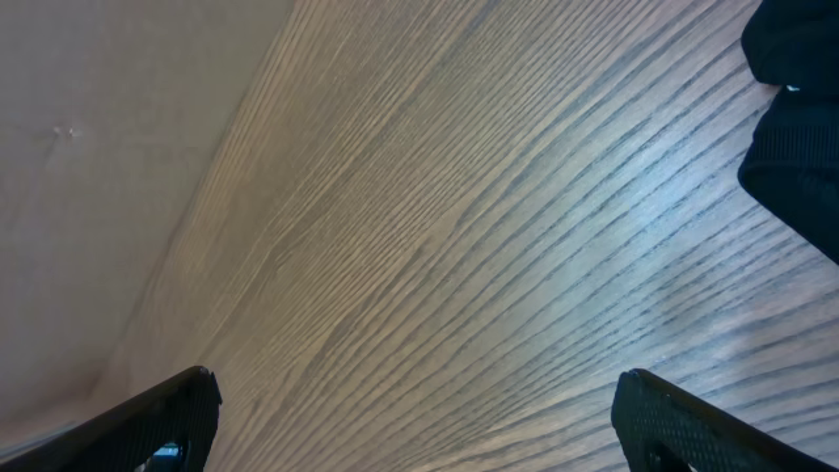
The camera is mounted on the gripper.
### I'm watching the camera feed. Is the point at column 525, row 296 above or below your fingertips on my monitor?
The point at column 525, row 296 appears above the fingertips in the photo.

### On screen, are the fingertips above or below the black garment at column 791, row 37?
In the shot, the fingertips are below the black garment at column 791, row 37.

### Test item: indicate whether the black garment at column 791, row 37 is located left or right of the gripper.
To grasp the black garment at column 791, row 37, the jaws have to slide right.

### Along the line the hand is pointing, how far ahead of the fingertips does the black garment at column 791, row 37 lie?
The forward distance from the fingertips along the tool axis to the black garment at column 791, row 37 is 0.10 m.

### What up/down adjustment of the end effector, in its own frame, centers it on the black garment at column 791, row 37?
In the gripper frame, the vertical correction needed to align with the black garment at column 791, row 37 is 0.07 m up.

